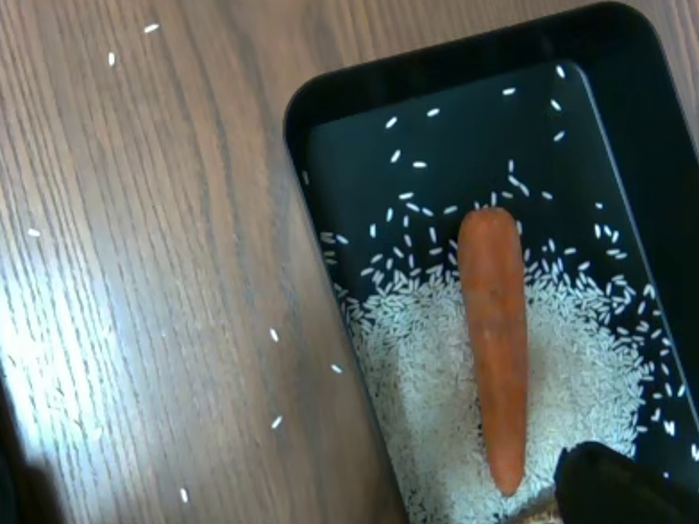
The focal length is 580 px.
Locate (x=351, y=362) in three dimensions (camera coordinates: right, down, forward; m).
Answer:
(0.000, 0.048, 0.279)

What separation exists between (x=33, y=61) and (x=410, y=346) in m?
0.220

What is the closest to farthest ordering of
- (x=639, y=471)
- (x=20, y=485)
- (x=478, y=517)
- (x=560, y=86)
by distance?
(x=639, y=471) < (x=20, y=485) < (x=478, y=517) < (x=560, y=86)

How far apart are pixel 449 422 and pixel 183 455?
0.127 metres

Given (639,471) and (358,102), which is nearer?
(639,471)

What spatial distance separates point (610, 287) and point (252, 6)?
229 mm

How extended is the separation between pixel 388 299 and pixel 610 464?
19.7cm

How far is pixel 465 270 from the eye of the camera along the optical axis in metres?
0.280

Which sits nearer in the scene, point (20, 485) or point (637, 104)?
point (20, 485)

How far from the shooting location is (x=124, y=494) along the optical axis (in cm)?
24.8

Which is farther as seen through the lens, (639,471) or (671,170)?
(671,170)

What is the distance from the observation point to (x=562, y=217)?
310mm

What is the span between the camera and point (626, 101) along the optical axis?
0.304 metres

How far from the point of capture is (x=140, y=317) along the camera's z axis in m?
0.255

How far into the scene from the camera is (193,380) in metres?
0.260

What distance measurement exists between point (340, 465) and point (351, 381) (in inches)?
1.57

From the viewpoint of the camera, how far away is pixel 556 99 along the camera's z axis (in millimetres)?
314

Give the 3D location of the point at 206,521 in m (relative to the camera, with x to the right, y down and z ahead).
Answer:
(-0.065, 0.118, 0.257)

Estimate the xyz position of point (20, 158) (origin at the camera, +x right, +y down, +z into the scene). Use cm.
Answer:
(-14.8, -4.7, 24.7)

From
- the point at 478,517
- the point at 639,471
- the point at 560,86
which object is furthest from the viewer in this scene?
the point at 560,86

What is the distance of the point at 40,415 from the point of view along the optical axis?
0.242 meters

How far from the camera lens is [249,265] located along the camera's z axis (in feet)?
0.885

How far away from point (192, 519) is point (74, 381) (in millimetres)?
82
